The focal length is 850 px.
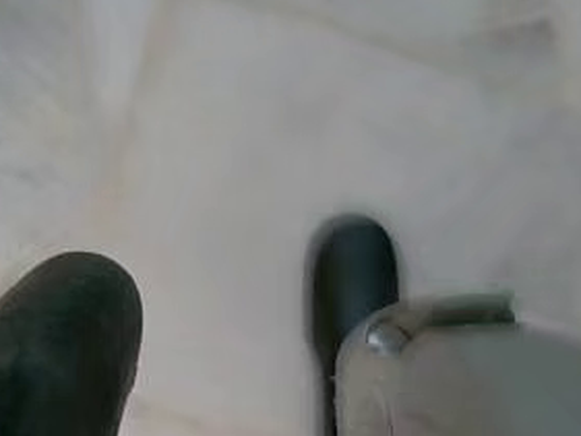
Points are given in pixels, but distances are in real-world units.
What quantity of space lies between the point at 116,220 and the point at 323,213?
150 millimetres

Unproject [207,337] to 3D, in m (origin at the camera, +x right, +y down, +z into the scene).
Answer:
(-0.062, 0.089, 0.625)

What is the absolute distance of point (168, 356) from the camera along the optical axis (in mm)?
625

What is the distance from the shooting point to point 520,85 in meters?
0.624

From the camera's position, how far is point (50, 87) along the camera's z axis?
2.009ft

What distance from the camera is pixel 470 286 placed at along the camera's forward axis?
0.632 metres

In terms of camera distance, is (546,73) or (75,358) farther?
(546,73)

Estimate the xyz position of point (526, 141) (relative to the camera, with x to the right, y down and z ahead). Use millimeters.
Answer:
(176, -57, 626)

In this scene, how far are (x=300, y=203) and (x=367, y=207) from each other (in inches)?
1.93

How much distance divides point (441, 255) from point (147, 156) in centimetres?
22.7

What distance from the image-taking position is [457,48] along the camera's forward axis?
621 millimetres

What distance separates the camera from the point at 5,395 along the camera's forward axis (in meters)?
0.069

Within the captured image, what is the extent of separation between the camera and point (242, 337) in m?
0.625

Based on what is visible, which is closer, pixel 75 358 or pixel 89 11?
pixel 75 358

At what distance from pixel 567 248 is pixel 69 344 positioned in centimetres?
59.9

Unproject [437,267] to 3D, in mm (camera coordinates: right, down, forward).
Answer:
(110, 37, 628)

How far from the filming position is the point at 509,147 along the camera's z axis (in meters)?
0.626

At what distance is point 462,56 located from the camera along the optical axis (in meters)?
0.621

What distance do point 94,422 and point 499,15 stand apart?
590 millimetres

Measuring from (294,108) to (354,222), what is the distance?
0.306ft
